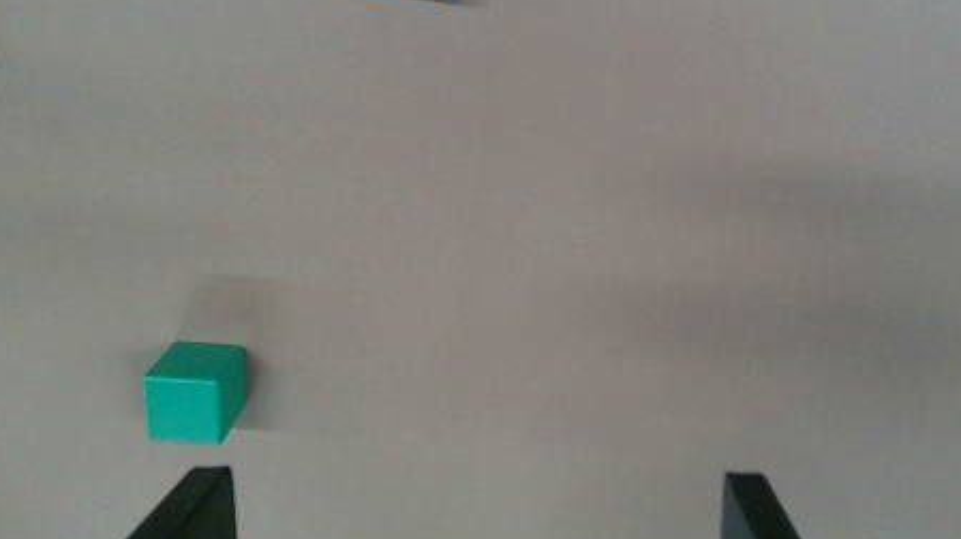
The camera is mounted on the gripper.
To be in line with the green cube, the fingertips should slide 21 centimetres left.
